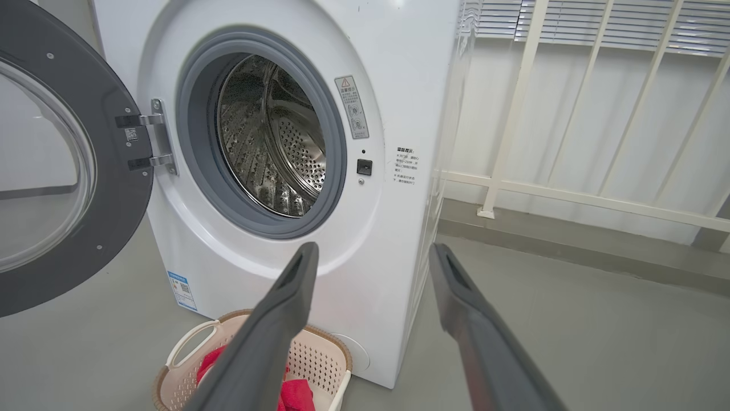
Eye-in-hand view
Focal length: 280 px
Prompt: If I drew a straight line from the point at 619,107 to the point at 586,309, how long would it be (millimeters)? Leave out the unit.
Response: 743

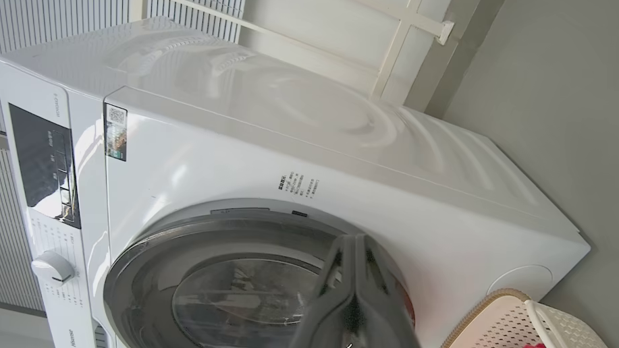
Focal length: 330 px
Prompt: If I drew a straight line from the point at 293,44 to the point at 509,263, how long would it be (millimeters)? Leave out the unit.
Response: 1027

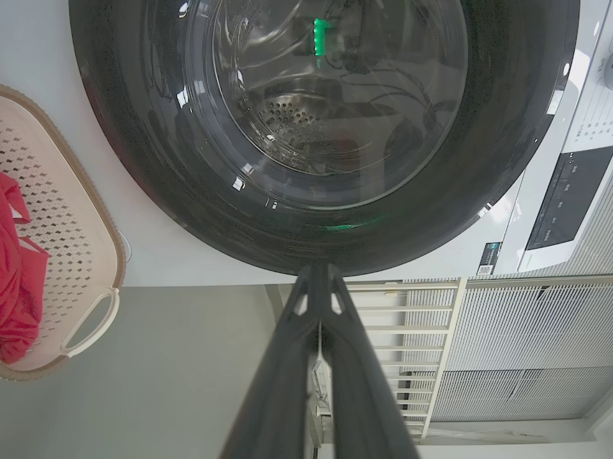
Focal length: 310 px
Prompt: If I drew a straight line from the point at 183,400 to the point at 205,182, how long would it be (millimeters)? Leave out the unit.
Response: 734

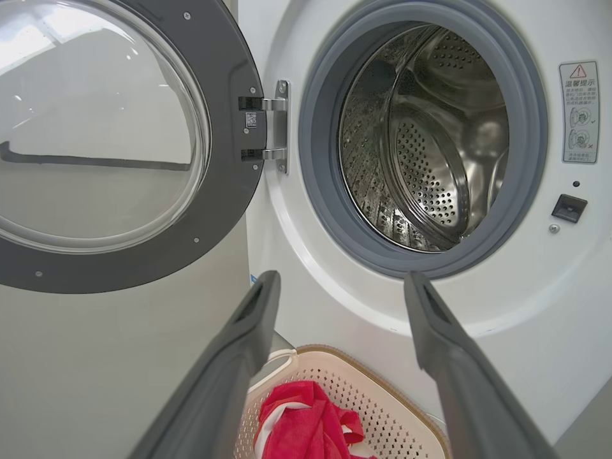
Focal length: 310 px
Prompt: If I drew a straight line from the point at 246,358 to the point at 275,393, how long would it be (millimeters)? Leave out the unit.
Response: 474

